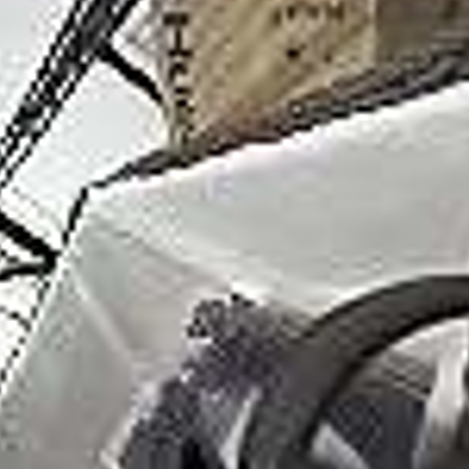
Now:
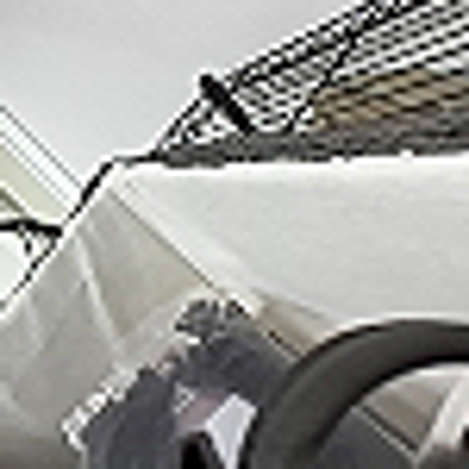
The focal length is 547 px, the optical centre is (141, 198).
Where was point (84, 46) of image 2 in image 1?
out of view
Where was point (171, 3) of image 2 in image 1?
out of view
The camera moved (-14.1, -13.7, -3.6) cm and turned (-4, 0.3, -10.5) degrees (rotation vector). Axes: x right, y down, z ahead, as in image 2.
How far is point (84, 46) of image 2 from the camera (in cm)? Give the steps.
Match in image 1: out of view, so can't triangulate
Depth ≈ 108.6 cm
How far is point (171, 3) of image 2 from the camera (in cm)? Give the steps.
Match in image 1: out of view, so can't triangulate
Depth ≈ 84.6 cm
